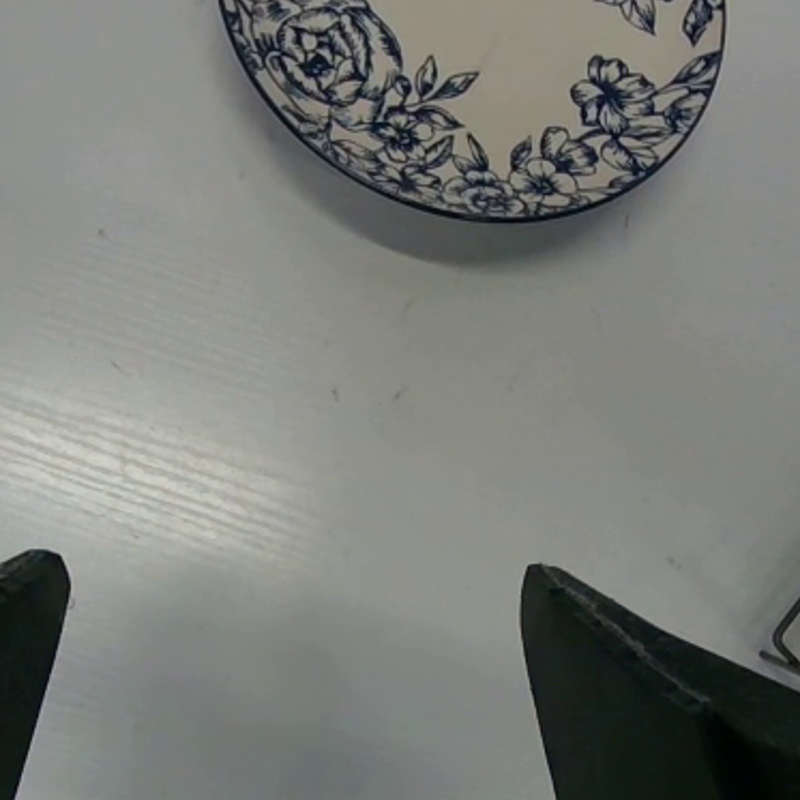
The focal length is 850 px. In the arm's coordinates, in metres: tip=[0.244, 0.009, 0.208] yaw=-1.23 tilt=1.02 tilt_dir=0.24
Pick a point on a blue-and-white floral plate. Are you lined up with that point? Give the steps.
Blue-and-white floral plate: at (490, 91)
Going straight down, the gripper lands at: (232, 588)
Error right in the picture ≈ 0.102 m
Error up in the picture ≈ 0.206 m
Picture right, in the arm's axes = (cos(yaw), sin(yaw)) = (cos(-1.23), sin(-1.23)) = (0.334, -0.942)
Picture up, in the arm's axes = (-sin(yaw), cos(yaw)) = (0.942, 0.334)
Move = error right × picture right + error up × picture up = 0.102 × (0.334, -0.942) + 0.206 × (0.942, 0.334) = (0.228, -0.027) m
Target = tip + move = (0.244, 0.009) + (0.228, -0.027) = (0.472, -0.018) m
Length of the move = √(0.228² + (-0.027)²) = 0.230 m
Lined up (within 0.02 m)? 0.230 ≥ 0.02, so no
